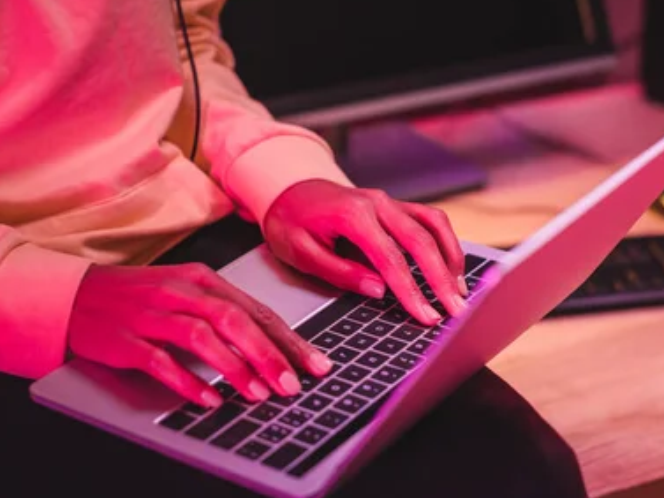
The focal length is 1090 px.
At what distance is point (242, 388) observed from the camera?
2.07 feet

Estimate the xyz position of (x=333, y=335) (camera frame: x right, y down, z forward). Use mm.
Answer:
(1, 56, 711)

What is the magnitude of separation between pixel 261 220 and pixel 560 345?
0.85 ft

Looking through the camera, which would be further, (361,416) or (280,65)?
(280,65)

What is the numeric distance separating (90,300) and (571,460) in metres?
0.31

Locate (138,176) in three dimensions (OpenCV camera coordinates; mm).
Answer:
(-149, -56, 846)

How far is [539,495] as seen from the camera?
0.57m

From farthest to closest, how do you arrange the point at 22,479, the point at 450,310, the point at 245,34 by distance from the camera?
the point at 245,34
the point at 450,310
the point at 22,479

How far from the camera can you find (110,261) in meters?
0.81

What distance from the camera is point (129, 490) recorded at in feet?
1.92

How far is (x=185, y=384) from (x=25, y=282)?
13 cm

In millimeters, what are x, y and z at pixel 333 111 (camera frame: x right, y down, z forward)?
(2, -144, 1143)

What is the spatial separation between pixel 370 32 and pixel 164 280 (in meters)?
0.58

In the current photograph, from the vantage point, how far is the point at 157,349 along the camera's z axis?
640mm

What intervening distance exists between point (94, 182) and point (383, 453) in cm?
34

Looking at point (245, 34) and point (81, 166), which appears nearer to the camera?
point (81, 166)

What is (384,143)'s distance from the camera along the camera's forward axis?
1.28m

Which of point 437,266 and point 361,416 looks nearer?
point 361,416

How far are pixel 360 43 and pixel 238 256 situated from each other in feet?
1.33

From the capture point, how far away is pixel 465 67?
1212mm

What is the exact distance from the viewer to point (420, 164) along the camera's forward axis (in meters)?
1.21

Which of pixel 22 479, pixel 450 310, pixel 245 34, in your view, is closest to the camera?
pixel 22 479

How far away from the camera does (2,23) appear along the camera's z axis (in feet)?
2.54
